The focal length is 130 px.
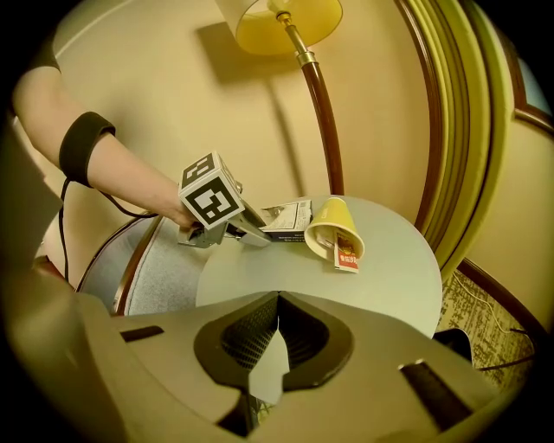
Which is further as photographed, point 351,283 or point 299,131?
point 299,131

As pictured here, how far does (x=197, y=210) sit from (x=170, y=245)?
0.312m

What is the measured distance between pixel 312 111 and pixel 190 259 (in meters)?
0.938

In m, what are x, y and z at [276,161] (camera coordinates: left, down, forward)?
(0.009, -0.329, 0.653)

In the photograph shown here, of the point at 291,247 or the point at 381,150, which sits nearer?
the point at 291,247

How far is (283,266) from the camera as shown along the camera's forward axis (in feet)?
0.802

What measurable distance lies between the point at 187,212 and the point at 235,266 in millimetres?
152

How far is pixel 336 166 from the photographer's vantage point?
47.3cm

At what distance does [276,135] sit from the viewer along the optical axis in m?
0.590

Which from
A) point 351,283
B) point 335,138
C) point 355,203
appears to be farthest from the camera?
point 335,138

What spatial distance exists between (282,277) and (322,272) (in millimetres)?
71

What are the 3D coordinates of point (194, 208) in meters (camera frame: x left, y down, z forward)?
(0.105, -0.018, 0.146)

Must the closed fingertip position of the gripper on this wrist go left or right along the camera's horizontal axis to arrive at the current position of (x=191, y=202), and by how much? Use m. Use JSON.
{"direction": "left", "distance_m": 0.097}

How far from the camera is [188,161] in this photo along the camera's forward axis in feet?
1.594

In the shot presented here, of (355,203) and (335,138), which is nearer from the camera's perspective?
(355,203)

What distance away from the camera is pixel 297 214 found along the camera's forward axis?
0.967ft

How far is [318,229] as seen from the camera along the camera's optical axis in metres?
0.213

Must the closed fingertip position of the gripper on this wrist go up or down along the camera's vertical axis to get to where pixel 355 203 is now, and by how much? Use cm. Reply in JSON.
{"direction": "up", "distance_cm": 10.9}

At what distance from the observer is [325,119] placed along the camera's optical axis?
0.376 meters

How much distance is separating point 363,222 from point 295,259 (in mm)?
182

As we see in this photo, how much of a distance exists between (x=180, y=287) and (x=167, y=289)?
0.171ft

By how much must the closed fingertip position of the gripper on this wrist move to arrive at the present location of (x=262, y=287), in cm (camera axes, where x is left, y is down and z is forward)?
(2.1, 6.2, 11.2)

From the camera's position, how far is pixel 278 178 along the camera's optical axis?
2.301 ft

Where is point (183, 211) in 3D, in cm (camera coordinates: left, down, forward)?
(14.9, -1.9, 18.0)

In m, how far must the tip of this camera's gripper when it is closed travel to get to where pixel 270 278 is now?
0.133

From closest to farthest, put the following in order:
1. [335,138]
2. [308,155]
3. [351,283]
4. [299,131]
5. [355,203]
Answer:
[351,283]
[355,203]
[335,138]
[299,131]
[308,155]

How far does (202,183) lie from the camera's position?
13.1 centimetres
